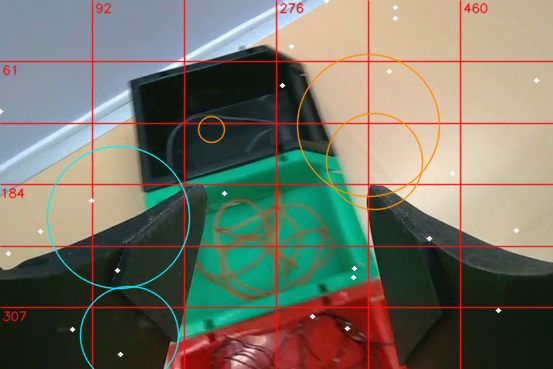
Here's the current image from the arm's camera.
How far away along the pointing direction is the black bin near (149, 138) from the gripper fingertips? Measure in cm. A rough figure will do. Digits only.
14
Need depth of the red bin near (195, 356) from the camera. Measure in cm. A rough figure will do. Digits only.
26
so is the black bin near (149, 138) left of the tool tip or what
Yes.
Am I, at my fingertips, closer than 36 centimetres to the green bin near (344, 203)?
Yes.
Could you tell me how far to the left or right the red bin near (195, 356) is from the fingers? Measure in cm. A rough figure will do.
left 7
